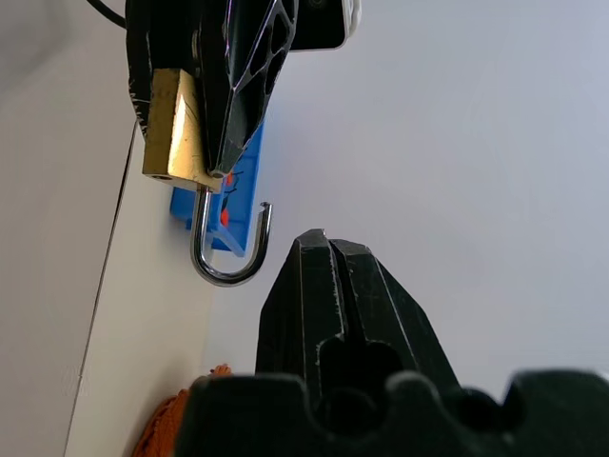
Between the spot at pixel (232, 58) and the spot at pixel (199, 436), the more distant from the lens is the spot at pixel (232, 58).
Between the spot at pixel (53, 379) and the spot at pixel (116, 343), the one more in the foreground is the spot at pixel (53, 379).
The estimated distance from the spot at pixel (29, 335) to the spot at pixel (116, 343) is 107mm.
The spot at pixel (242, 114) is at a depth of 96mm.
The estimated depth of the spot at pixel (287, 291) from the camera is 72mm.
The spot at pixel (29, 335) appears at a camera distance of 212mm.
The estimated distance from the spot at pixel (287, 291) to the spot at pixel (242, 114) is 49mm.
